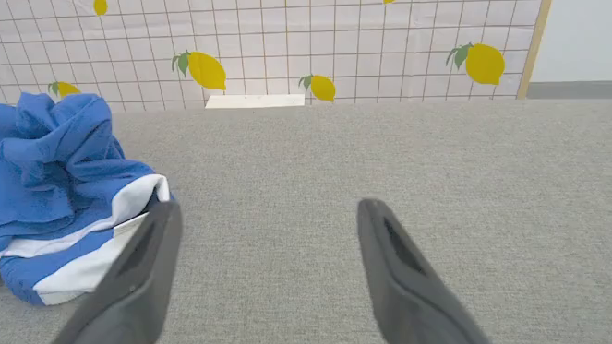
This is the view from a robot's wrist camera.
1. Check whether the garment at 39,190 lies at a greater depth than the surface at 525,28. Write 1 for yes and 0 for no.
0
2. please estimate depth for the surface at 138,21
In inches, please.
approximately 35.9 in
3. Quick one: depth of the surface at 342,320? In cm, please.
approximately 26.2 cm
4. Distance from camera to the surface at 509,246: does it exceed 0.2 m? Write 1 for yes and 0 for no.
1
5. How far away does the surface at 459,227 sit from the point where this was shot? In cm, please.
approximately 32.2 cm
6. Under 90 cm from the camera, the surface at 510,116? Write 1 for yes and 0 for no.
1
